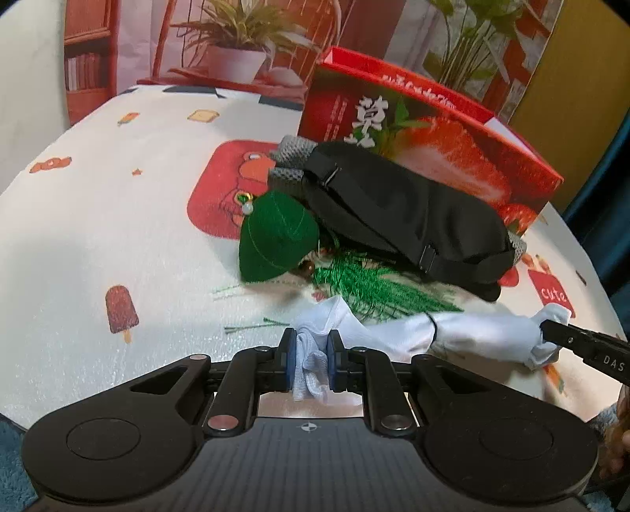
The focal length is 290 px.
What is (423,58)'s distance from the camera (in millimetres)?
529

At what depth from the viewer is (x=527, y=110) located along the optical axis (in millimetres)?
556

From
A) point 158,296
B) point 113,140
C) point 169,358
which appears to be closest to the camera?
point 169,358

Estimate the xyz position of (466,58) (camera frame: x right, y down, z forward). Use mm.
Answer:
(372, -495, 502)

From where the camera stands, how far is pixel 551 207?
55.2 centimetres

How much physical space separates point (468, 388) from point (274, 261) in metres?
0.14

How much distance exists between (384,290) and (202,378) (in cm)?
17.5

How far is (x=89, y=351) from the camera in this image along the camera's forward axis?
5.47 inches

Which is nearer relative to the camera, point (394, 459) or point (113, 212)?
point (394, 459)

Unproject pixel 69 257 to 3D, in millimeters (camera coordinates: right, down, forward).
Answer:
(-191, -6, 175)

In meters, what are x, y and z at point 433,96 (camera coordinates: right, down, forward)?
(0.201, -0.278, 0.397)

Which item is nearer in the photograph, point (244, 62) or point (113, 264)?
point (113, 264)

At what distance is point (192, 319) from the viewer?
0.18 meters

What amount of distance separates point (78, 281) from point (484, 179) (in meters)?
0.38

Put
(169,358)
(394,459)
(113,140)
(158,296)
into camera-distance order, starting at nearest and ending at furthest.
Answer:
(394,459) → (169,358) → (158,296) → (113,140)

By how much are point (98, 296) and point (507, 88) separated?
899mm

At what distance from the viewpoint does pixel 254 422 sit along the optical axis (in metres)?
0.06

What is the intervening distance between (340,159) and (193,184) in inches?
5.64

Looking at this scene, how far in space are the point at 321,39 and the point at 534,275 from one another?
24.31 inches

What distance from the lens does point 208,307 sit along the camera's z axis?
0.609 feet

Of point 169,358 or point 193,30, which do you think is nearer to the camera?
point 169,358

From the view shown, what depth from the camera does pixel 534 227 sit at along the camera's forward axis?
0.43m

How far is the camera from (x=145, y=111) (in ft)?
1.17
